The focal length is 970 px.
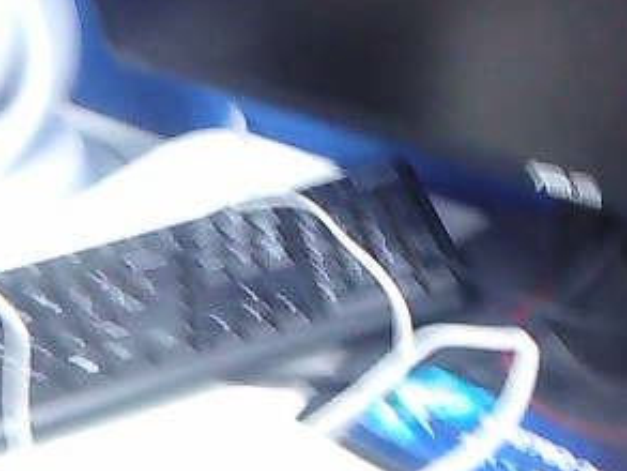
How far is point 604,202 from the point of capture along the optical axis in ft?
1.209

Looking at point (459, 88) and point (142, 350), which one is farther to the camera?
point (142, 350)

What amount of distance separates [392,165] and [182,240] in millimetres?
140

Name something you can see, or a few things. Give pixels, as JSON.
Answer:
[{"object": "white cable", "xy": [476, 339]}]

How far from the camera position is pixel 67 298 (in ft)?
1.849

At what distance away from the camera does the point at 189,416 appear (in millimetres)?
512

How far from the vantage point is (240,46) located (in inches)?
18.89

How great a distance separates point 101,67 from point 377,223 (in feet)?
1.239

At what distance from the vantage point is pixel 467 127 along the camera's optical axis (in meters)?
0.399

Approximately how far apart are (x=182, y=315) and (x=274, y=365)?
0.203 feet

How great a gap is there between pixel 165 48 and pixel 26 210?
24.9 centimetres

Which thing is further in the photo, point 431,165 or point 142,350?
point 431,165

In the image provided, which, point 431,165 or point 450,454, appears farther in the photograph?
point 431,165

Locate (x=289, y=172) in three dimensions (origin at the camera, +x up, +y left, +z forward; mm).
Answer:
(45, 17, 700)

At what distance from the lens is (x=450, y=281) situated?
20.56 inches

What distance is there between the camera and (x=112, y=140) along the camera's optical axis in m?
0.852

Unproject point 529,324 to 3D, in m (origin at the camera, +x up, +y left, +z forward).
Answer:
(-0.046, -0.112, 0.503)

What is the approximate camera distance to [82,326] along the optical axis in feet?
1.778
